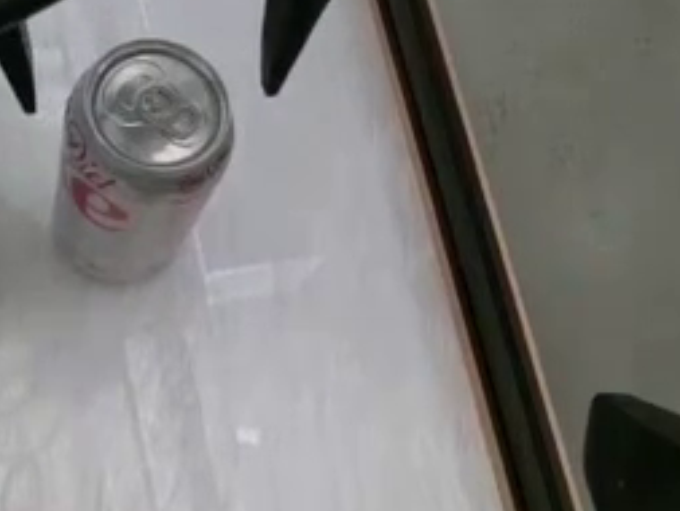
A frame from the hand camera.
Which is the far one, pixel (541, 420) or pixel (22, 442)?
Pixel (541, 420).
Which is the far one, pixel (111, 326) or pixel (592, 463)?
Pixel (111, 326).
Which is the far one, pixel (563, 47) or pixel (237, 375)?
Pixel (563, 47).
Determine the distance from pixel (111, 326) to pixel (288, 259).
Approximately 9.8 centimeters.
